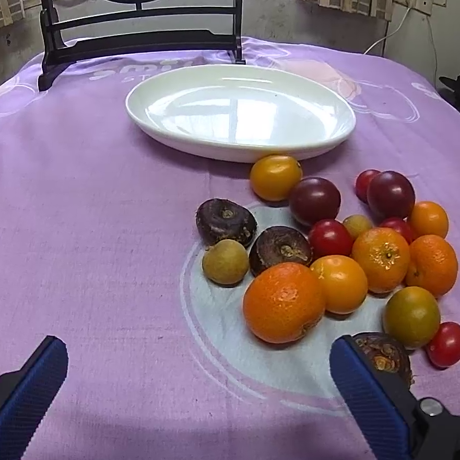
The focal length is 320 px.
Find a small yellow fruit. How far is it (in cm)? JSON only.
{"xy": [227, 258], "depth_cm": 19.1}
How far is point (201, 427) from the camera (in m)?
0.145
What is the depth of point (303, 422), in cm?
14.3
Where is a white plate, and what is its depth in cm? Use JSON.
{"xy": [227, 112], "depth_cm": 35.7}
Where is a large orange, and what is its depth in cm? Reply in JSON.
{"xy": [285, 298], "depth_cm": 15.3}
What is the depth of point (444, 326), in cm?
15.4
